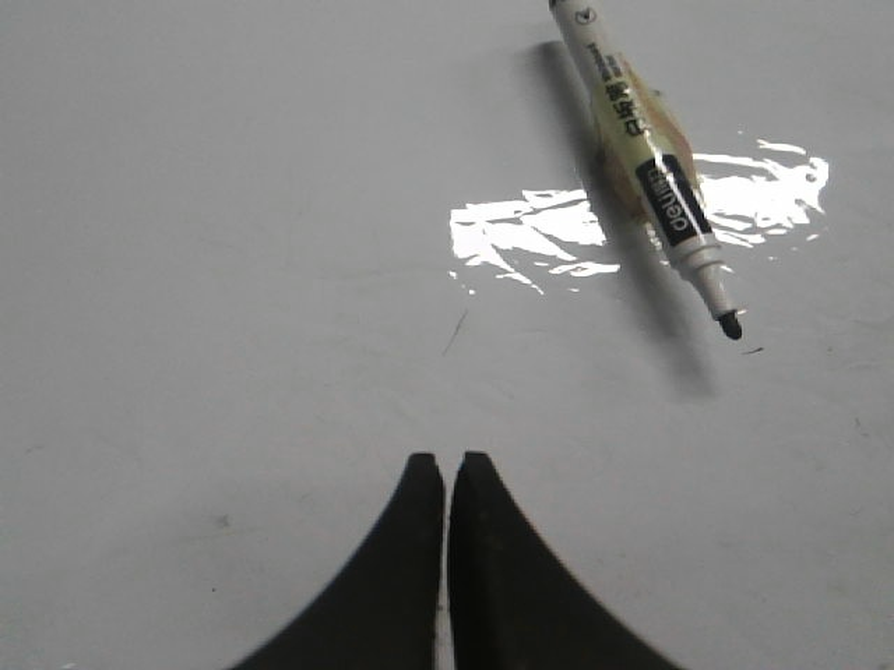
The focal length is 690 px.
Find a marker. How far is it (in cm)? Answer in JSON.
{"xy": [650, 166], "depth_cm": 21.0}
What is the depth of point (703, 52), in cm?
25.7
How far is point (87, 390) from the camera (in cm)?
21.0
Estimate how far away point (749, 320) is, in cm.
21.7
